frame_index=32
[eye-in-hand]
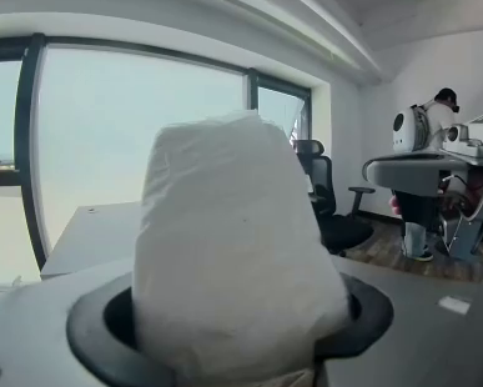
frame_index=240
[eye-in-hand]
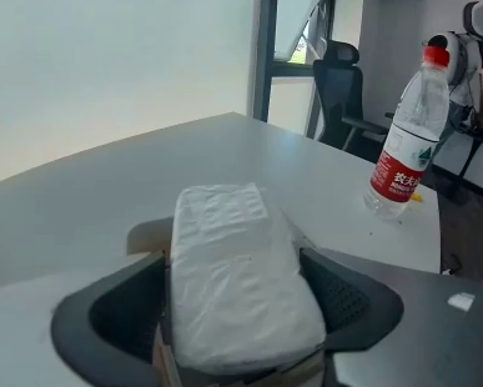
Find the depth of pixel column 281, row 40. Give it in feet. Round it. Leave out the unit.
4

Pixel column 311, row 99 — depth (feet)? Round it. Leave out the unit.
5

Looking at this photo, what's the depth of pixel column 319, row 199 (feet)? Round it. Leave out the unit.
1

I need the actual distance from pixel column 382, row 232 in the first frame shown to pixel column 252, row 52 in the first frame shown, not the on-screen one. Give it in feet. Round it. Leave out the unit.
9

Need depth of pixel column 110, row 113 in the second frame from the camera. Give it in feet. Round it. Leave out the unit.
2

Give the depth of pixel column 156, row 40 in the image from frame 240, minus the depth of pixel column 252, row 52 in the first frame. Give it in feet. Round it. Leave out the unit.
-2

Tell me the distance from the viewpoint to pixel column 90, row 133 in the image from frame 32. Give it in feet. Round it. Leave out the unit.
3

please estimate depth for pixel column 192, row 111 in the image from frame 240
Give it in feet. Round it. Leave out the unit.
3

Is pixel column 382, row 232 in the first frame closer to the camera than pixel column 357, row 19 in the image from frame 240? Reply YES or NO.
NO.

